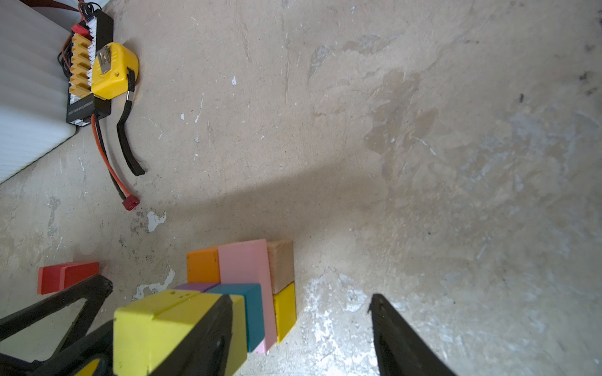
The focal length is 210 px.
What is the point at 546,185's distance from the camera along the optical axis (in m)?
0.118

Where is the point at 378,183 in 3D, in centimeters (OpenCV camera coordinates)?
(5.6, -0.3, 15.0)

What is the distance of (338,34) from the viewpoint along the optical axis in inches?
6.79

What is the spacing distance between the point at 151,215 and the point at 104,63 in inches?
7.33

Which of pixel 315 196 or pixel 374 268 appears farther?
pixel 315 196

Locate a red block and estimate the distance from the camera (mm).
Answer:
(66, 276), 235 mm

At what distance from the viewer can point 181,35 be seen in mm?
244

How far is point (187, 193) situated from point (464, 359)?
24.8cm

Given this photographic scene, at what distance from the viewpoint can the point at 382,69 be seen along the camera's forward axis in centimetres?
15.7

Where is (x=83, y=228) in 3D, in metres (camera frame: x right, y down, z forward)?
(-0.289, 0.052, 0.281)

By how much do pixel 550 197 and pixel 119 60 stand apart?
402 mm

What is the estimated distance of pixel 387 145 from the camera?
0.151 metres

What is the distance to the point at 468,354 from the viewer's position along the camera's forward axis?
0.406 feet

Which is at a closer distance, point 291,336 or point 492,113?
point 492,113

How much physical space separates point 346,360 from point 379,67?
199 millimetres

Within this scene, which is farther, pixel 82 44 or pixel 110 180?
pixel 82 44

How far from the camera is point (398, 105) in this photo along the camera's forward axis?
0.494ft

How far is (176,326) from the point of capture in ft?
0.295
